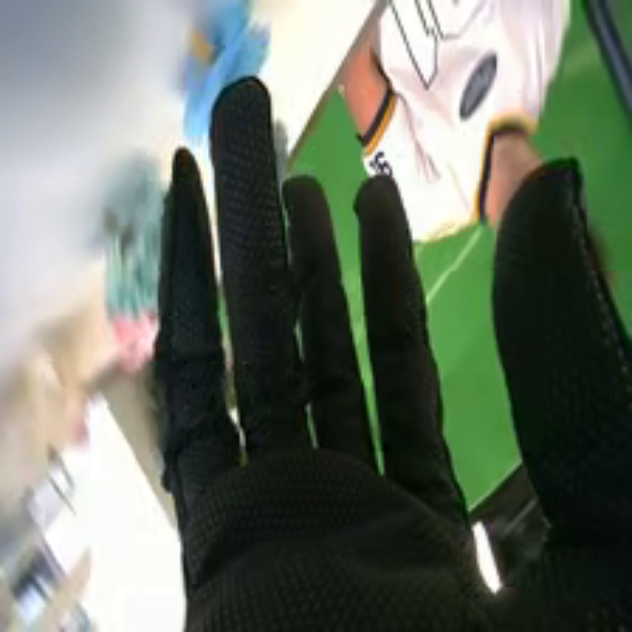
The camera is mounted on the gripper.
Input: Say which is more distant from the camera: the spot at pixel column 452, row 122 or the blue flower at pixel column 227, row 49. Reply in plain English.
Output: For the spot at pixel column 452, row 122 versus the blue flower at pixel column 227, row 49, the deeper object is the spot at pixel column 452, row 122.
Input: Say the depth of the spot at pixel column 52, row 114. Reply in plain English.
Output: Relative to the camera, the spot at pixel column 52, row 114 sits at a depth of 10.6 cm.
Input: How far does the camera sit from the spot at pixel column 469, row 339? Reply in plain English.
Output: The estimated depth of the spot at pixel column 469, row 339 from the camera is 123.2 cm.
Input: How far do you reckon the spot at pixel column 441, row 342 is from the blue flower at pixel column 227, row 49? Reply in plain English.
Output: distance from the spot at pixel column 441, row 342 to the blue flower at pixel column 227, row 49 is roughly 124.3 cm
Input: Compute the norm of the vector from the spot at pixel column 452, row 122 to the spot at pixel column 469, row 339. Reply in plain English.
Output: The segment joining the spot at pixel column 452, row 122 and the spot at pixel column 469, row 339 has a length of 67.4 cm.
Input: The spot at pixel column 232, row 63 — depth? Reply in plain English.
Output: Along the camera's viewing axis, the spot at pixel column 232, row 63 is 14.1 cm out.
